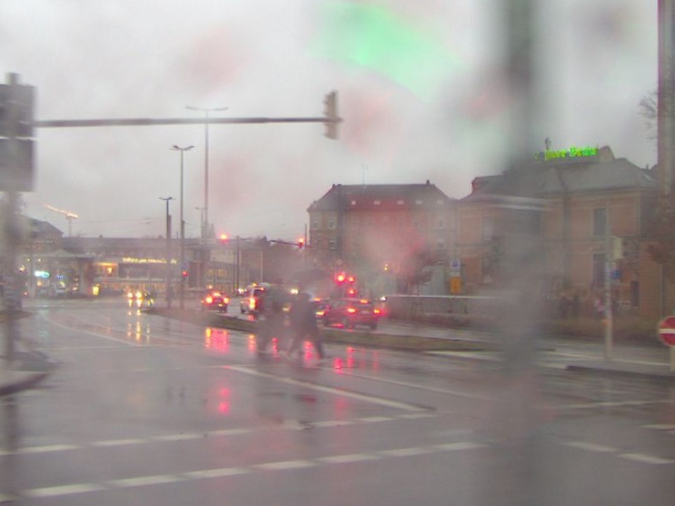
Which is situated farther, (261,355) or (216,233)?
(216,233)

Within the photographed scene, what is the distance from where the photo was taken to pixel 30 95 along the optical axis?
19.4 meters

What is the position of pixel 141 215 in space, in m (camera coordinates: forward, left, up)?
(74.62, 16.56, 3.09)

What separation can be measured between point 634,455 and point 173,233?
58.9 metres

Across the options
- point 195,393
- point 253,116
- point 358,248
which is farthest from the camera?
point 358,248

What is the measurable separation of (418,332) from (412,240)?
30904 mm

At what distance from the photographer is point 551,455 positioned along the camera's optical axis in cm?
2036

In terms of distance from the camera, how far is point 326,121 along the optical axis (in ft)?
75.5

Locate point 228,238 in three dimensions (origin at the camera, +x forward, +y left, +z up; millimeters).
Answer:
(76062, 9244, 1173)

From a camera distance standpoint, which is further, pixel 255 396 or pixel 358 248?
pixel 358 248

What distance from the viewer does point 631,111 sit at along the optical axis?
71.6 ft

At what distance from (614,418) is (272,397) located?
7.43 metres

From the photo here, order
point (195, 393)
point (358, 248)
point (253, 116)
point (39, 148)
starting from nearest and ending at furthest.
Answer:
point (39, 148) < point (253, 116) < point (195, 393) < point (358, 248)

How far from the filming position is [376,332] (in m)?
31.1

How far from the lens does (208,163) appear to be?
7556cm

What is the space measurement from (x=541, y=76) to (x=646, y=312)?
713 inches

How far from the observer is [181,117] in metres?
20.9

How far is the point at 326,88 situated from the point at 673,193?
8023 millimetres

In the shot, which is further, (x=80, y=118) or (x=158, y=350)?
(x=158, y=350)

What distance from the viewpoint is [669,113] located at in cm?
2176

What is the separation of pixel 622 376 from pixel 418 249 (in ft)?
133

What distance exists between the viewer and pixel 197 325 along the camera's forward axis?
75219mm

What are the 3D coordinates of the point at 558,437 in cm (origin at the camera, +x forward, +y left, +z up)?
(2038, -450, -376)
